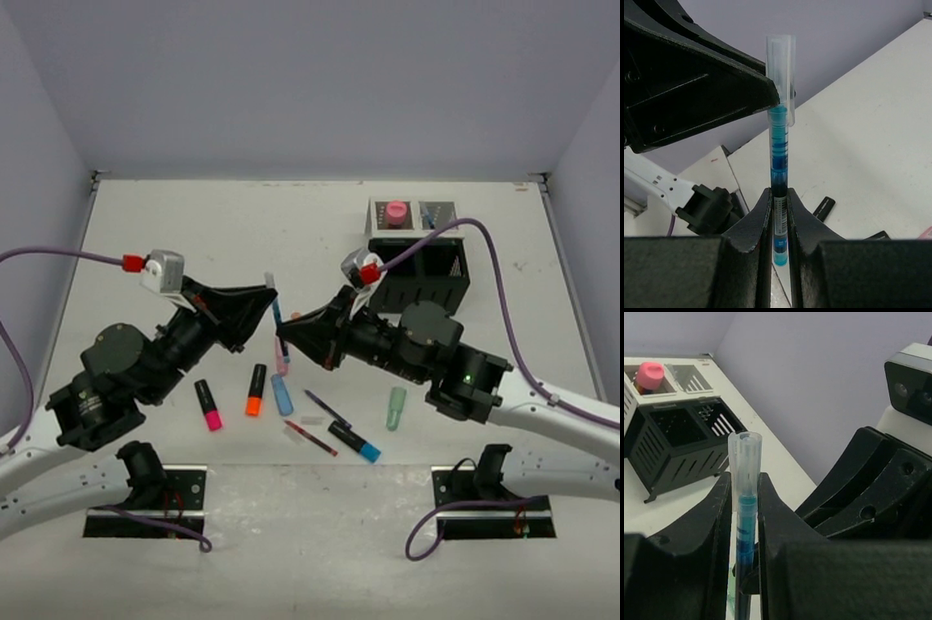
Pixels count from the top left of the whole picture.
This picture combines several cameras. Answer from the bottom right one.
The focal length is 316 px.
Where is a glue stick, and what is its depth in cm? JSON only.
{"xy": [650, 376], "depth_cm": 53.4}
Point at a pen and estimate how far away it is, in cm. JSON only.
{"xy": [744, 482], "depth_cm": 14.1}
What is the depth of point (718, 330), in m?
0.984
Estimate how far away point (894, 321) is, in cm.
71.0
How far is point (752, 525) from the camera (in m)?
0.155
